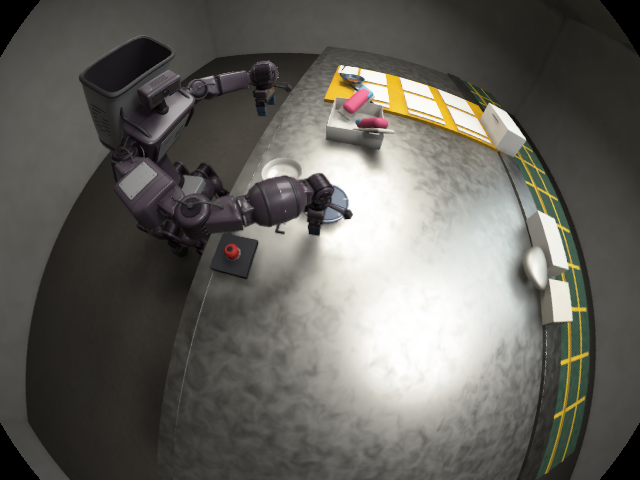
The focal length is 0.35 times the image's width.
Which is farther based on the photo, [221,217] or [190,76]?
[190,76]

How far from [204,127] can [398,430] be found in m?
3.082

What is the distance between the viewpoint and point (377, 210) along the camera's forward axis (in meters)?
0.857

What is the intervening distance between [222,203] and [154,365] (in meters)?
1.449

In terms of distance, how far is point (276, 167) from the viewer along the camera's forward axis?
36.23 inches

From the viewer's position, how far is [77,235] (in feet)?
4.797

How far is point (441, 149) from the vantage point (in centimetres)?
109.0

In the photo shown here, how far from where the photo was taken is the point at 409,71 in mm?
1740

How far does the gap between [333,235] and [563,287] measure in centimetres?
122.5

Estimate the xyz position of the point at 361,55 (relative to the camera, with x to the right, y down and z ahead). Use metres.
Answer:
(0.469, -2.084, 1.870)

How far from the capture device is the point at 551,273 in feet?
2.296

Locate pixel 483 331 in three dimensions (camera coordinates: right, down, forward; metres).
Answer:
(0.626, 0.350, 0.638)

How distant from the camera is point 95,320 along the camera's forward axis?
112.2 cm

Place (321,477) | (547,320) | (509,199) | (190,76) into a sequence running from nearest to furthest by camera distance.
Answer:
(321,477) < (547,320) < (509,199) < (190,76)

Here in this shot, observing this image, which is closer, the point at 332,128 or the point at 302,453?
the point at 302,453

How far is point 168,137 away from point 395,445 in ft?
4.345

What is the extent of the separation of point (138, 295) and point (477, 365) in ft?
6.929

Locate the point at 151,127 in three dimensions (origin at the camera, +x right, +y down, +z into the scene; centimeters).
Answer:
(-57.4, -38.3, 53.4)

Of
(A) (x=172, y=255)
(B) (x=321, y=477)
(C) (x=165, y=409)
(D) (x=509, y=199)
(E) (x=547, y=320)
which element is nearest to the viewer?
(B) (x=321, y=477)

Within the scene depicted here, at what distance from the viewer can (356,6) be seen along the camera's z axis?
2484 millimetres

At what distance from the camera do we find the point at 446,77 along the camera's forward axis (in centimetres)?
185.3

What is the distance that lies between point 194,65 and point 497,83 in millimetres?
6678

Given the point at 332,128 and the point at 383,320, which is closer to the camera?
the point at 383,320
